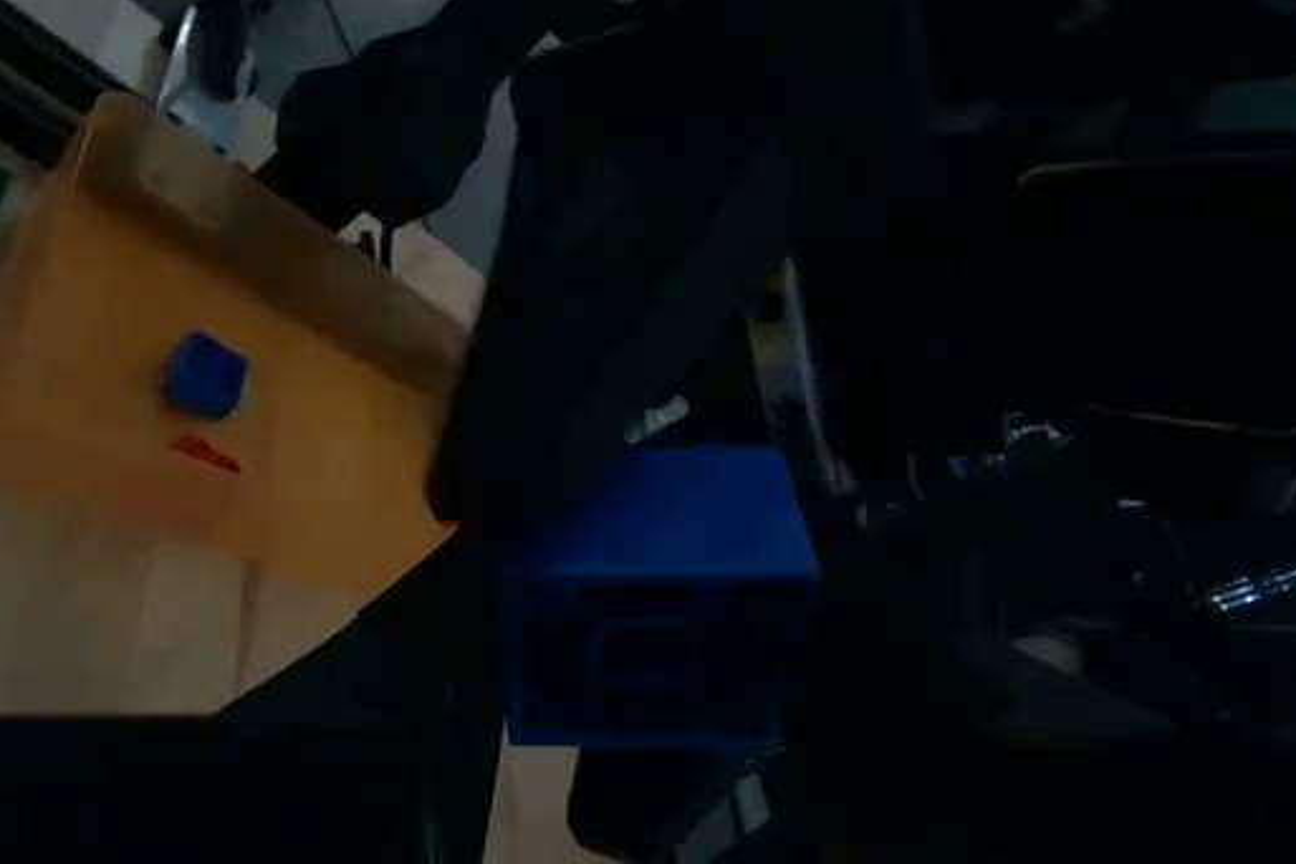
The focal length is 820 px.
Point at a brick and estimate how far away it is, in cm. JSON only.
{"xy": [655, 584], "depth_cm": 8.0}
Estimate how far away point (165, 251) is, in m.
0.443
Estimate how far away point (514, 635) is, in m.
0.084
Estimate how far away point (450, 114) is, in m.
0.423
